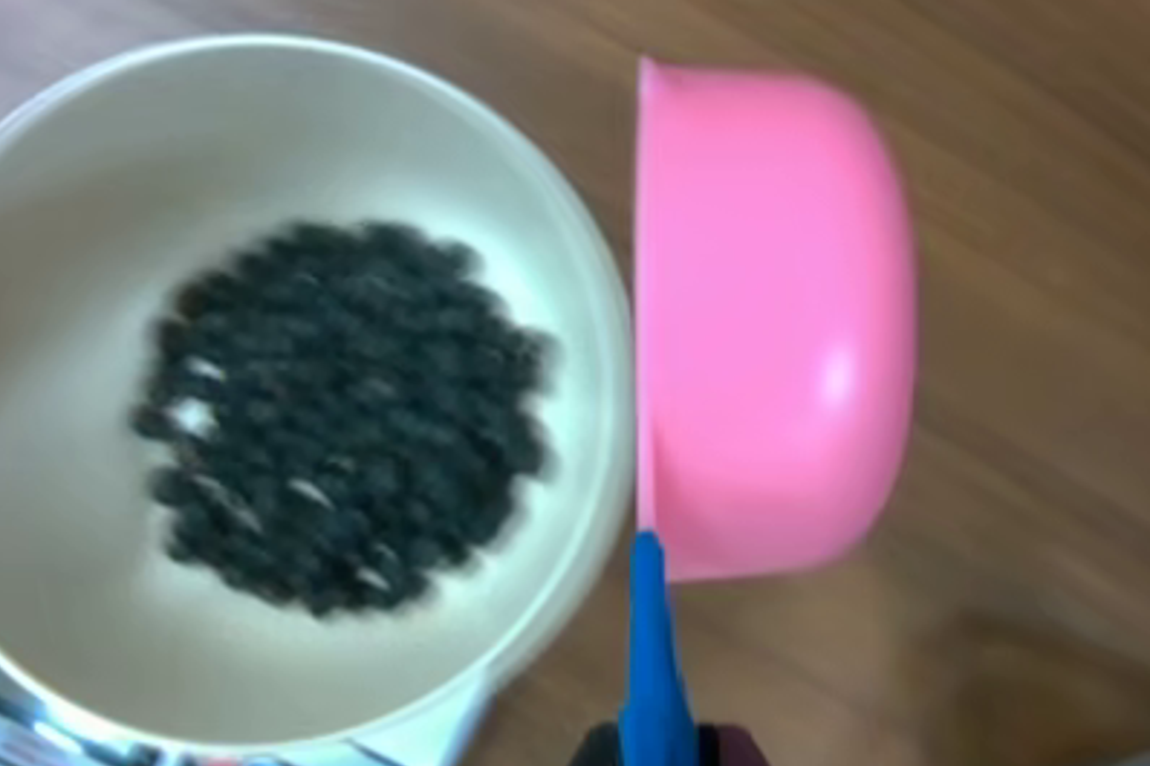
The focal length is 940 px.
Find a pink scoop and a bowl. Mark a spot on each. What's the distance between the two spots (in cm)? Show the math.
Pink scoop: at (744, 354), depth ≈ 11.5 cm
Bowl: at (215, 137), depth ≈ 24.2 cm
Difference across the image ≈ 14.4 cm
Depth difference = 24.2 - 11.5 = 12.7 cm
Total distance = √(difference across the image² + depth difference²) = √(14.4² + 12.7²) = 19.2 cm
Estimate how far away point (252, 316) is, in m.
0.273
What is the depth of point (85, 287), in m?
0.250
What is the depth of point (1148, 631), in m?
0.344
